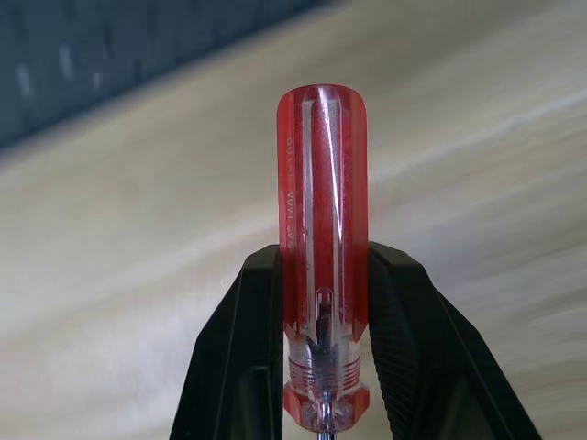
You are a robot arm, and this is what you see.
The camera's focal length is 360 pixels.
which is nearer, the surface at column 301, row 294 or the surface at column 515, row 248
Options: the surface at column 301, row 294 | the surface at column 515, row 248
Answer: the surface at column 301, row 294
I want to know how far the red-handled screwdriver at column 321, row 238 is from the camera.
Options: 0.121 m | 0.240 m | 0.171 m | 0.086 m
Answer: 0.086 m
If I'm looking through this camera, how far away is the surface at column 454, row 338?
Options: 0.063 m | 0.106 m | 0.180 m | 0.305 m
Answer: 0.063 m
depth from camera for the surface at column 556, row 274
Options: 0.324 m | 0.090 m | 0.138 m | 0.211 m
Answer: 0.138 m
